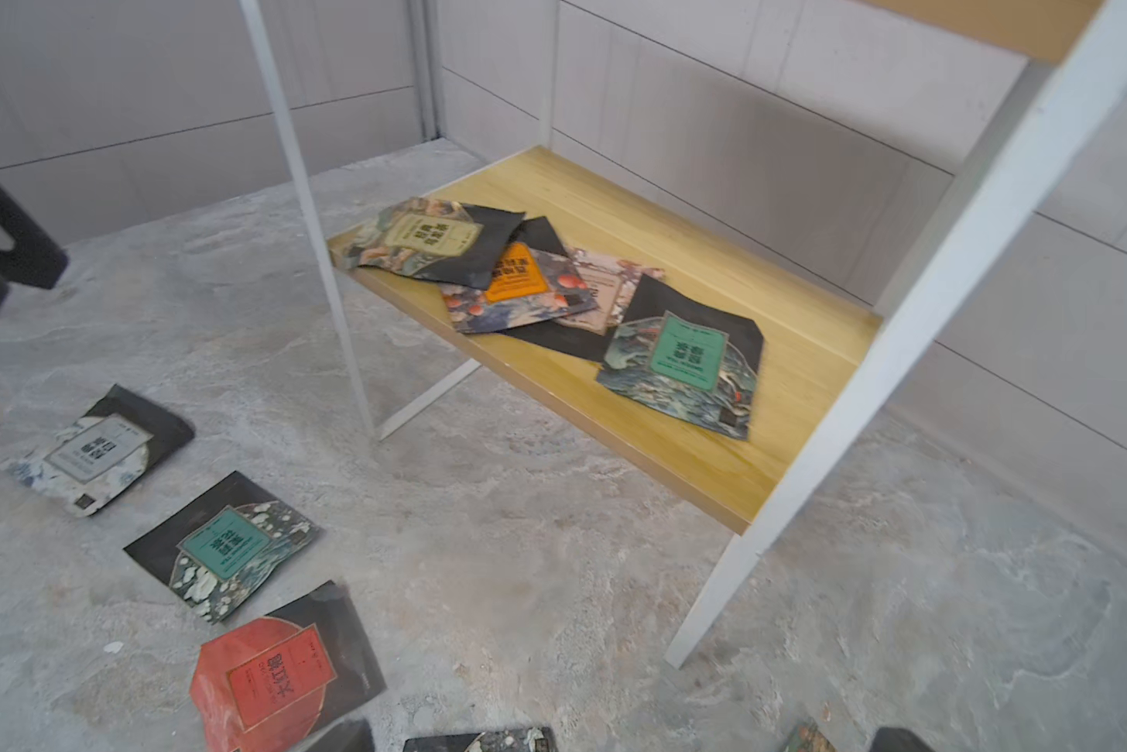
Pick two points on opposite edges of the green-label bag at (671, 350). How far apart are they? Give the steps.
Real span ≈ 8.3 cm
Edges: (616, 327), (756, 387)
Span in the image = √((756 − 616)² + (387 − 327)²) = 152 px
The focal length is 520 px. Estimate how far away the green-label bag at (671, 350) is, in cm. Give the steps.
Depth = focal length × real span / span in the image = 520 × 8.3 / 152 = 28.4 cm
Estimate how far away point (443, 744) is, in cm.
30.5
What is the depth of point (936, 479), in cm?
49.5
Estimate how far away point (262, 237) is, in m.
0.590
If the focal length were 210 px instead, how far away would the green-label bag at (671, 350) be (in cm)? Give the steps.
Depth = focal length × real span / span in the image = 210 × 8.3 / 152 = 11.5 cm
